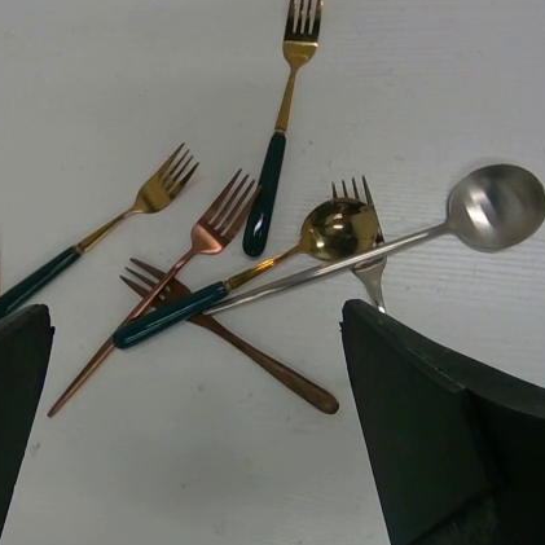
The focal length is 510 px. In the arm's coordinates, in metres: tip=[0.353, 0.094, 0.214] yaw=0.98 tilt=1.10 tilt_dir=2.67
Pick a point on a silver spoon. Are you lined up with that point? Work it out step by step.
Silver spoon: at (496, 207)
Going straight down, the gripper lands at: (276, 335)
Gap right in the picture ≈ 0.132 m
Gap up in the picture ≈ 0.068 m
Picture right, in the arm's axes = (cos(yaw), sin(yaw)) = (cos(0.98), sin(0.98)) = (0.557, 0.830)
Picture up, in the arm's axes = (-sin(yaw), cos(yaw)) = (-0.830, 0.557)
Move = gap right × picture right + gap up × picture up = 0.132 × (0.557, 0.830) + 0.068 × (-0.830, 0.557) = (0.017, 0.147) m
Goal = tip + move = (0.353, 0.094) + (0.017, 0.147) = (0.370, 0.241) m
Length of the move = √(0.017² + 0.147²) = 0.148 m
Lined up (within 0.02 m)? 0.148 ≥ 0.02, so no
